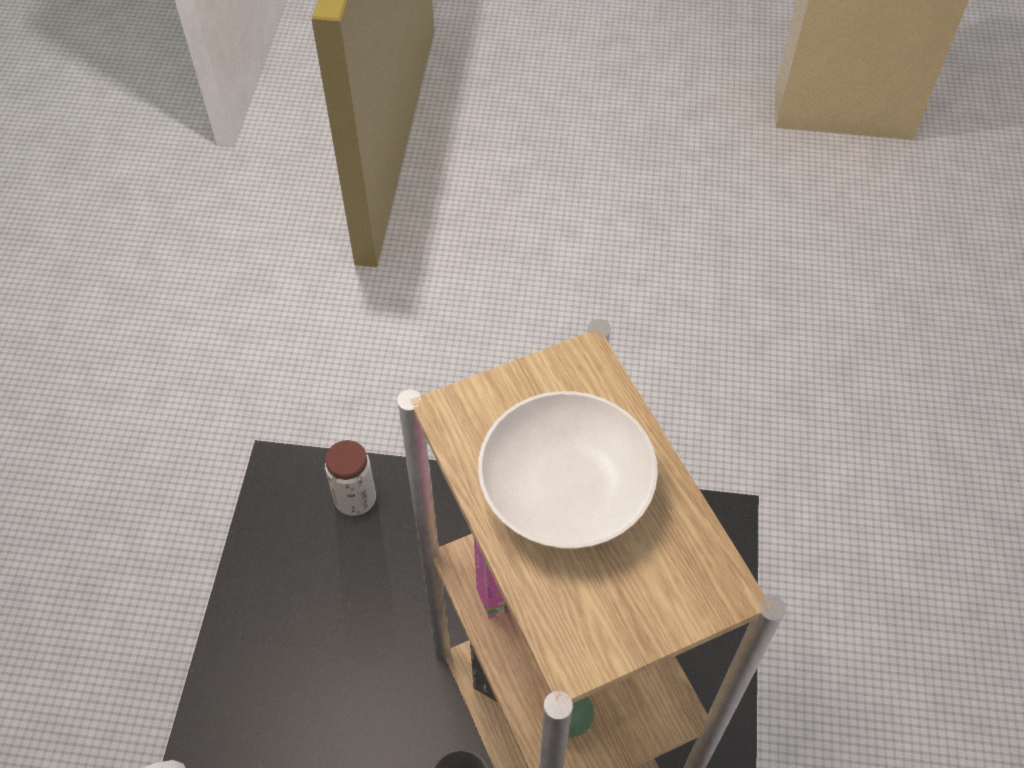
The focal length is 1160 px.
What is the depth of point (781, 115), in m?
3.144
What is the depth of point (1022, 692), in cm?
231.4
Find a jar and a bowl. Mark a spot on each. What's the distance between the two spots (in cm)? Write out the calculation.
Jar: at (350, 477), depth ≈ 159.5 cm
Bowl: at (567, 469), depth ≈ 99.5 cm
Offset in the image plane ≈ 27.6 cm
Depth offset = 159.5 − 99.5 = 60.0 cm
Straight-line distance = √(offset in the image plane² + depth offset²) = √(27.6² + 60.0²) = 66.0 cm
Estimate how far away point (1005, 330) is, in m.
2.808
